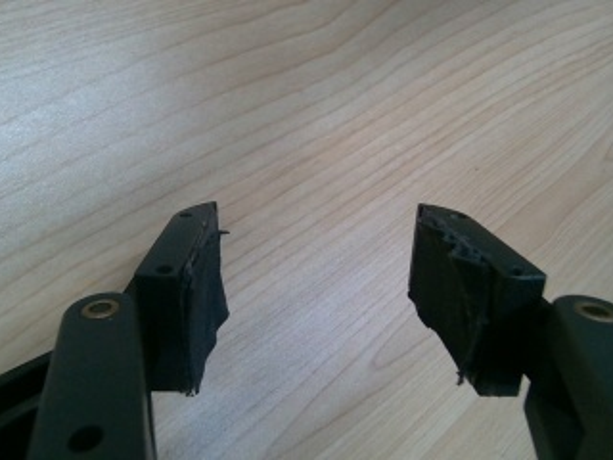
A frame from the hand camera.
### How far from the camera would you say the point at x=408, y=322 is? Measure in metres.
The camera is 0.17 m from the point at x=408, y=322.

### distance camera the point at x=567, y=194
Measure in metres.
Maybe 0.22 m.

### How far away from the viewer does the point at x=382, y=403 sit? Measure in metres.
0.16 m or so.

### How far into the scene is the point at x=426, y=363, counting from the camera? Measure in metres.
Roughly 0.17 m from the viewpoint.

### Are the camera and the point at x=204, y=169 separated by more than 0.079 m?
Yes

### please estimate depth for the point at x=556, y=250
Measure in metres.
Depth: 0.22 m.

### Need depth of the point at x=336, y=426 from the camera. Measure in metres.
The point at x=336, y=426 sits about 0.15 m away.

